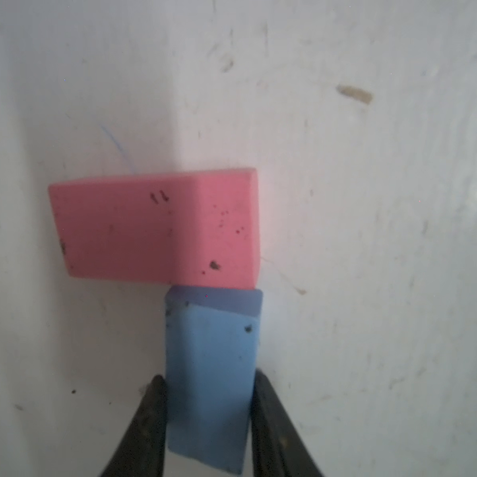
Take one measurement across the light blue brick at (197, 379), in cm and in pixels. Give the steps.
Real size ≈ 2.7 cm
Opposite edges: (165, 378), (254, 382)
Apparent size = √((254 − 165)² + (382 − 378)²) = 89 px
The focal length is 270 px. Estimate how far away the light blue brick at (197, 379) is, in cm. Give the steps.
Distance from the camera = focal length × real size / apparent size = 270 × 2.7 / 89 = 8.2 cm
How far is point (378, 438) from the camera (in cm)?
8.8
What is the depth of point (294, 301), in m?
0.083
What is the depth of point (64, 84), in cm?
8.3
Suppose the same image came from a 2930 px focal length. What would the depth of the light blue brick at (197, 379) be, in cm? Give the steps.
Distance from the camera = focal length × real size / apparent size = 2930 × 2.7 / 89 = 88.9 cm
